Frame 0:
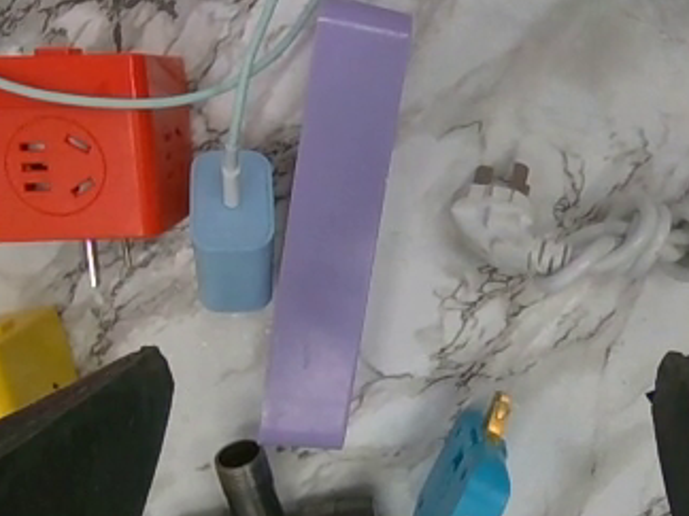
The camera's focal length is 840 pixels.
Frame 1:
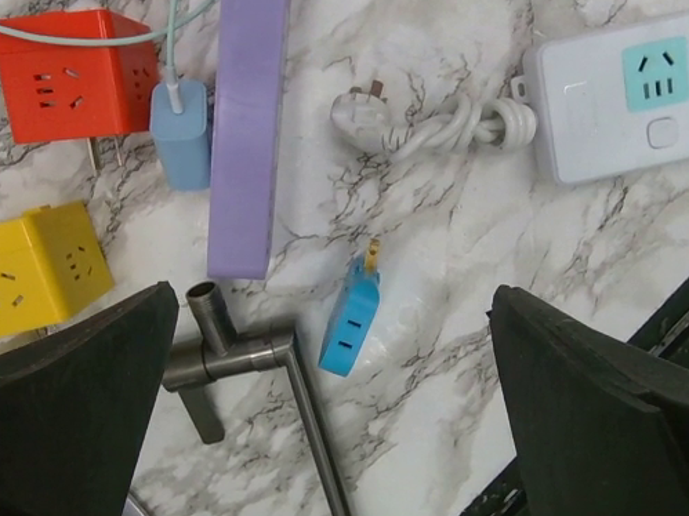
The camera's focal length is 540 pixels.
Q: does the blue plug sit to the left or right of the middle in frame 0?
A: right
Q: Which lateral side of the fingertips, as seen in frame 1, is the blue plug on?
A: left
